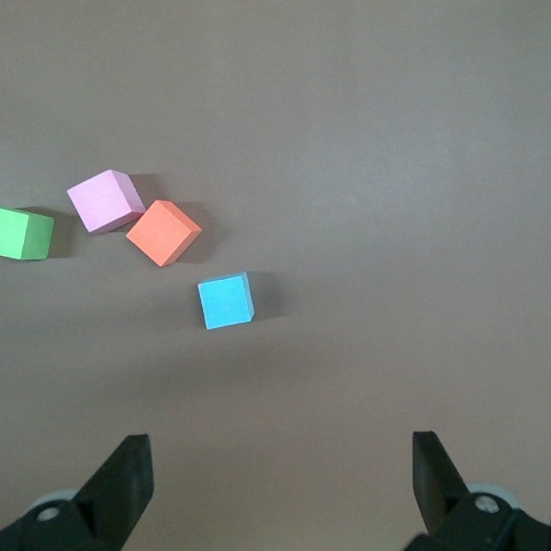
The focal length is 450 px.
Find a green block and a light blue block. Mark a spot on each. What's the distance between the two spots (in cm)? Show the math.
Green block: at (15, 234), depth ≈ 56.1 cm
Light blue block: at (226, 303), depth ≈ 57.4 cm
Offset across the image ≈ 28.2 cm
Depth offset = 57.4 − 56.1 = 1.3 cm
Total distance = √(offset across the image² + depth offset²) = √(28.2² + 1.3²) = 28.2 cm
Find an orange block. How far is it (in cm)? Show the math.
Position in the image: (163, 232)
Edge pixels: (144, 214), (184, 251)
Apparent size = √((184 − 144)² + (251 − 214)²) = 54 px
Actual size ≈ 6.7 cm
Depth = focal length × actual size ÷ apparent size = 450 × 6.7 ÷ 54 = 55.8 cm
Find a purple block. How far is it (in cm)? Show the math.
Position in the image: (107, 201)
Edge pixels: (79, 215), (133, 188)
Apparent size = √((133 − 79)² + (215 − 188)²) = 60 px
Actual size ≈ 7.6 cm
Depth = focal length × actual size ÷ apparent size = 450 × 7.6 ÷ 60 = 57.0 cm
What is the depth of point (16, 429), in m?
0.65
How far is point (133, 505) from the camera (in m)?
0.14
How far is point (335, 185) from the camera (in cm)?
61.7
